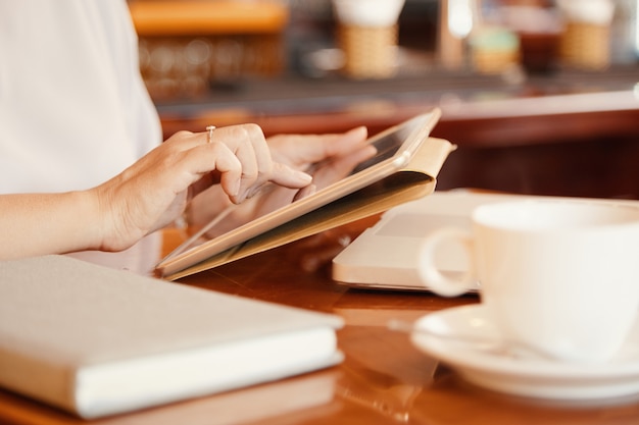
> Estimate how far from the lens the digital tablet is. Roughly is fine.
From the lens, the digital tablet is about 97cm away.
